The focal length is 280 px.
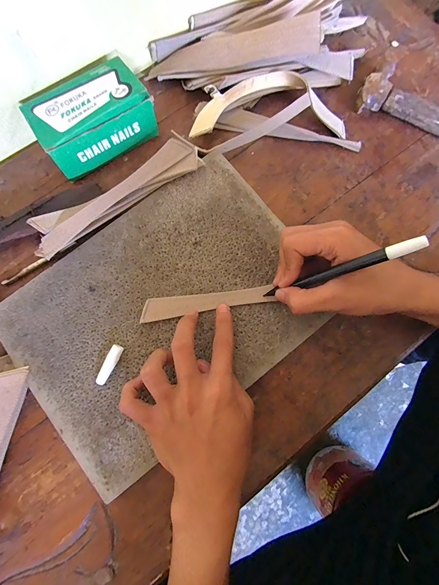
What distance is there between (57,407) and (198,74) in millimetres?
391

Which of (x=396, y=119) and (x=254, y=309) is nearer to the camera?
(x=254, y=309)

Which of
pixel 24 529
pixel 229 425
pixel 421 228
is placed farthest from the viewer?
pixel 421 228

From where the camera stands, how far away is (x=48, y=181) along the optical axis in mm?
327

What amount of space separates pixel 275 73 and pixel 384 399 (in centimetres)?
68.7

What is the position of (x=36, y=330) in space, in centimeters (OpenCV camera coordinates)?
(-17.6, 3.7, 27.3)

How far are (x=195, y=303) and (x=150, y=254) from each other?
7.0 cm

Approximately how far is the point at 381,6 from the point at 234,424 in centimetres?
56.0

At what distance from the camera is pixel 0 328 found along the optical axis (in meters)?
0.272

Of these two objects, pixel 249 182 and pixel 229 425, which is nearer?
pixel 229 425

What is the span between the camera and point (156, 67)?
14.01 inches

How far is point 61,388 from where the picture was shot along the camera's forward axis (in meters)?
0.261

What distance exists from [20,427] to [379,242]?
16.33 inches

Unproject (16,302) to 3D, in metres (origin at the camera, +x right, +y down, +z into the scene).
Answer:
(-0.201, 0.010, 0.279)

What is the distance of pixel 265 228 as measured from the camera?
0.300 m

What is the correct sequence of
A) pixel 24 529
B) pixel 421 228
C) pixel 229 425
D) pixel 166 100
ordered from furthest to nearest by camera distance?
1. pixel 166 100
2. pixel 421 228
3. pixel 24 529
4. pixel 229 425

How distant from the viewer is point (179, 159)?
302 mm

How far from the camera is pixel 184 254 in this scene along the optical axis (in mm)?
294

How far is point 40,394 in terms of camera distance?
10.20 inches

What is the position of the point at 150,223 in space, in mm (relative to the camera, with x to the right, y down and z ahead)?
(-73, -73, 299)

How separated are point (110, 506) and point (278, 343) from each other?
0.696 feet

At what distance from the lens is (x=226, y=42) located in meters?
0.337

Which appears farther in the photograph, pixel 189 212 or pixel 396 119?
pixel 396 119
